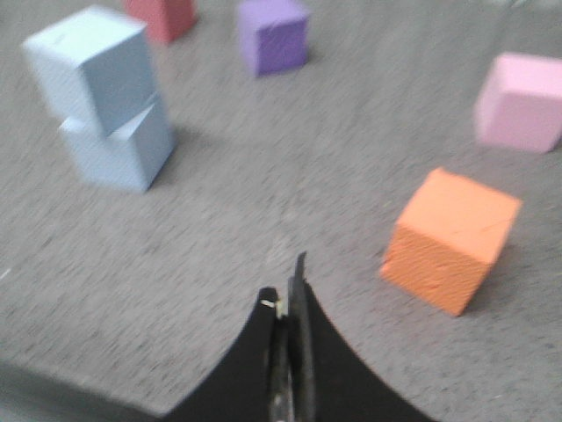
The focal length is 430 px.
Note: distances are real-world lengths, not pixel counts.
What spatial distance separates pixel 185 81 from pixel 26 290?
27.8cm

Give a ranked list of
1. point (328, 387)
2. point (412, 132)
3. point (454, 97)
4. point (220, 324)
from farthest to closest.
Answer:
point (454, 97)
point (412, 132)
point (220, 324)
point (328, 387)

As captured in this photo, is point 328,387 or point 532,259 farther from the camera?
point 532,259

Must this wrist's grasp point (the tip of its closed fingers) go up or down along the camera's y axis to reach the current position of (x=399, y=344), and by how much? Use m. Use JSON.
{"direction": "down", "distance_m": 0.060}

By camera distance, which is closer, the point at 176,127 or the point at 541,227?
the point at 541,227

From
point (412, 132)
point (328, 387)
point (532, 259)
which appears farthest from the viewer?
point (412, 132)

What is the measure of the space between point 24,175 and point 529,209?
43.5 centimetres

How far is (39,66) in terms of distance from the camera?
1.024 feet

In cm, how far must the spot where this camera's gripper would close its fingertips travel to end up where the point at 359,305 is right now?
19.5

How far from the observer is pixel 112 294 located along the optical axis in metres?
0.305

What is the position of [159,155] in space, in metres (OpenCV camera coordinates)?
(-0.105, -0.040, 0.383)

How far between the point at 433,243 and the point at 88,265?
24.3 centimetres

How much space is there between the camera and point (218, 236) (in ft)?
1.116

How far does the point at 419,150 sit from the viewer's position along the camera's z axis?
1.349ft

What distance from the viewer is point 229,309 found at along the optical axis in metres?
0.297

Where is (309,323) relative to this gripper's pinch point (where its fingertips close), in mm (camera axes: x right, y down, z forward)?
(4, -6, -26)

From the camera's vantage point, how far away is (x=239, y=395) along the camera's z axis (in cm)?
6.8

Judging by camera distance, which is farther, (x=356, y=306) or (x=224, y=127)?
(x=224, y=127)

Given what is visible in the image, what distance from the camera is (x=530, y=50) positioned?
1.771 feet

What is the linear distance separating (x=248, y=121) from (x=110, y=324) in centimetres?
23.6

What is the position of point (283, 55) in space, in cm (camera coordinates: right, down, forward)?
(0.6, -16.3, 48.9)

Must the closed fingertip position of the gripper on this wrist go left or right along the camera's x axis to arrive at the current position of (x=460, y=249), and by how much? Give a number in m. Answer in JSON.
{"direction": "right", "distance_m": 0.106}

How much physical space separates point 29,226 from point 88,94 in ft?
0.399

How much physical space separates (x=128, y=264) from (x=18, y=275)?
0.255 ft

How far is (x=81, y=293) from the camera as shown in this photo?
30.6 centimetres

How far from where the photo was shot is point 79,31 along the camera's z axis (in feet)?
1.039

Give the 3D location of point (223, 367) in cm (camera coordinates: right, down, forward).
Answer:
(-1.0, 2.9, 7.6)
